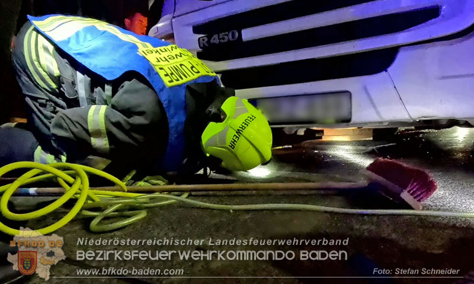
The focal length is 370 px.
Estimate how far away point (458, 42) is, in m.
1.322
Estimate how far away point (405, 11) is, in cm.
138.1
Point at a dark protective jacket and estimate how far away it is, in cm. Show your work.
Pixel: (108, 105)
Endpoints: (21, 84), (202, 130)
Span in pixels = √((202 − 21)² + (130 − 84)²) = 187 px
Physical span ≈ 76.9 cm
Depth = focal length × physical span / span in pixels = 370 × 76.9 / 187 = 152.2 cm
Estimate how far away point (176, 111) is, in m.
1.493
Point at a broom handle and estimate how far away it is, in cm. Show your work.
Pixel: (221, 187)
Endpoints: (15, 191), (366, 184)
Span in pixels = √((366 − 15)² + (191 − 184)²) = 351 px
Physical span ≈ 134.4 cm
Depth = focal length × physical span / span in pixels = 370 × 134.4 / 351 = 141.7 cm
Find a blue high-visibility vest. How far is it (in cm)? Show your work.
Pixel: (133, 57)
Endpoints: (28, 16), (184, 102)
Span in pixels = √((184 − 28)² + (102 − 16)²) = 178 px
Physical span ≈ 73.5 cm
Depth = focal length × physical span / span in pixels = 370 × 73.5 / 178 = 152.8 cm
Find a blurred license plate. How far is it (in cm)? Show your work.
Pixel: (307, 108)
Endpoints: (251, 102), (351, 108)
Span in pixels = √((351 − 251)² + (108 − 102)²) = 100 px
Physical span ≈ 45.2 cm
Depth = focal length × physical span / span in pixels = 370 × 45.2 / 100 = 167.2 cm
